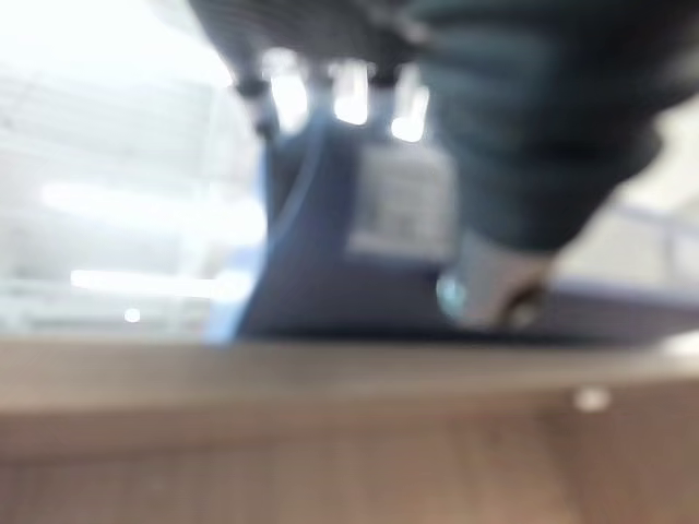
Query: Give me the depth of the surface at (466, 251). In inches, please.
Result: 4 in
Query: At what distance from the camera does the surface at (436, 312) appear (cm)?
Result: 17 cm
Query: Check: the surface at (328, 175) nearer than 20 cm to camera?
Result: Yep
